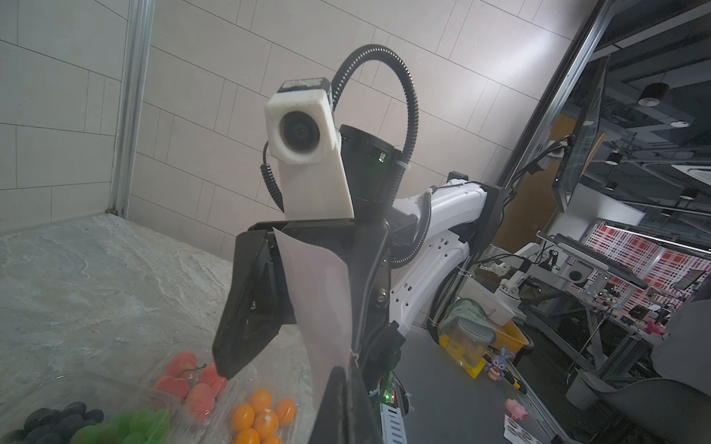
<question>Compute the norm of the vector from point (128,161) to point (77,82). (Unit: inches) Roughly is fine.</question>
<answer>8 inches</answer>
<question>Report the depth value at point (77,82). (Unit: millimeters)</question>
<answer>527 millimeters</answer>
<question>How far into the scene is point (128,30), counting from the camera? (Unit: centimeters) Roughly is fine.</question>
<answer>58 centimeters</answer>
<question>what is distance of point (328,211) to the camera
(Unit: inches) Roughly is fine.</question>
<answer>7 inches</answer>
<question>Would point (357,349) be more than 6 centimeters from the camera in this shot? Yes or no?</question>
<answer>yes</answer>
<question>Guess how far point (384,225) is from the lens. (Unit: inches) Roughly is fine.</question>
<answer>6 inches</answer>
